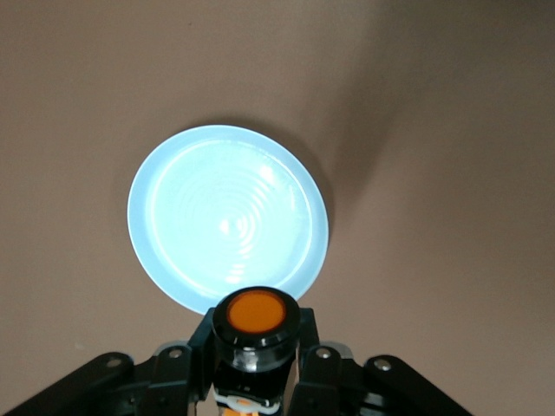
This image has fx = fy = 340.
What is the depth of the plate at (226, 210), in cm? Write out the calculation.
Physical size ≈ 18.2 cm
Opposite edges: (129, 231), (322, 201)
Apparent size = √((322 - 129)² + (231 - 201)²) = 195 px
Distance from the camera = focal length × physical size / apparent size = 340 × 18.2 / 195 = 31.7 cm
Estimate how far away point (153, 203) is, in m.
0.316
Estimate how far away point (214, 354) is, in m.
0.143
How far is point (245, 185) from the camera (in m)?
0.301
